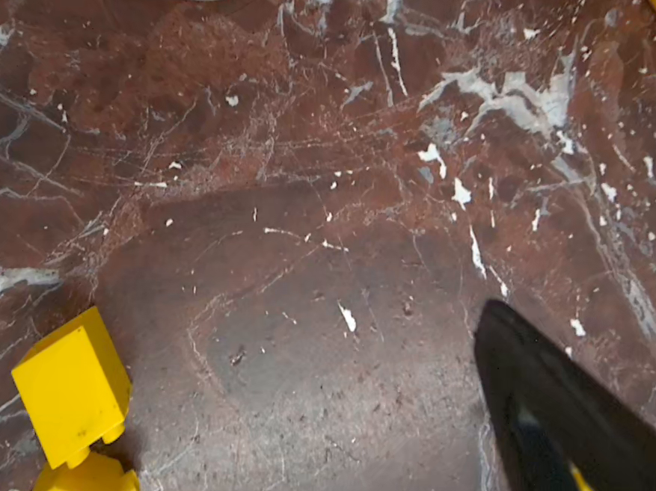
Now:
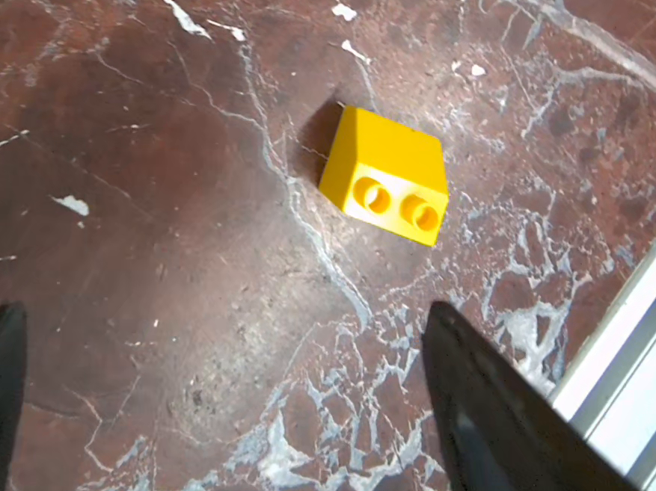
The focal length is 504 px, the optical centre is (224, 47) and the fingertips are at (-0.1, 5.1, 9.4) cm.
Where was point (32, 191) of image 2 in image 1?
[329, 289]
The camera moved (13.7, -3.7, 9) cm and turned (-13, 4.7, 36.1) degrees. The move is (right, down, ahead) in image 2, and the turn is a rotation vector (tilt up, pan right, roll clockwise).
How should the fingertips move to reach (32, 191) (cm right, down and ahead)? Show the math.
Same point in image 1: (329, 289)
Lens distortion: small
With the camera's turn undone = (329, 289) rotated by (13, -4.7, -36.1) degrees = (363, 79)
Parallax in x = 363 - 32 = 331 px
Pixels from centre = 363 - 224 = 139 px
Depth = (focal length * move right - pixels from centre * move ahead) / parallax = (504 * 13.7 - 139 * 9) / 331 = (6904.8 - 1251) / 331 = 5653.8 / 331 = 17.1 cm
Right of the camera ~ -6.5 cm
Down from the camera ~ 4.6 cm
From the fingertips = (right, down, depth) - fingertips = (-6.5, 4.6, 17.1) - (-0.1, 5.1, 9.4) = (-6.4, -0.5, 7.7) cm
Would closing now pinch that exact spot? no
